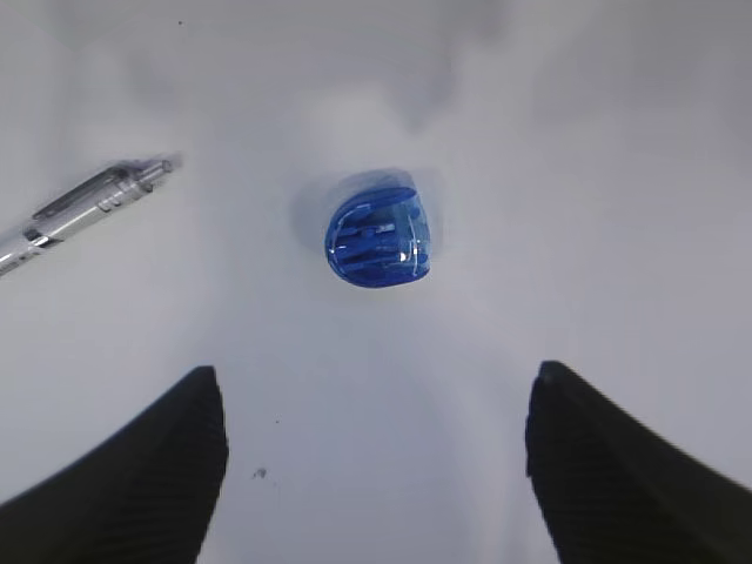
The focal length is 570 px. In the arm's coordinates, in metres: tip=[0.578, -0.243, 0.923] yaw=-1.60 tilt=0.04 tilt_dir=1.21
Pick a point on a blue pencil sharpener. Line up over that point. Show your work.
Blue pencil sharpener: at (378, 241)
Where the gripper would land: (379, 212)
Offset right in the image ≈ -0.001 m
Offset up in the image ≈ -0.011 m
Image right, in the arm's axes = (cos(yaw), sin(yaw)) = (cos(-1.60), sin(-1.60)) = (-0.029, -1.000)
Image up, in the arm's axes = (-sin(yaw), cos(yaw)) = (1.000, -0.029)
Move = offset right × image right + offset up × image up = -0.001 × (-0.029, -1.000) + (-0.011) × (1.000, -0.029) = (-0.011, 0.001) m
Goal = tip + move = (0.578, -0.243) + (-0.011, 0.001) = (0.567, -0.242) m
Length of the move = √((-0.011)² + 0.001²) = 0.011 m
Lined up to begin with (within 0.02 m)? 0.011 < 0.02, so yes
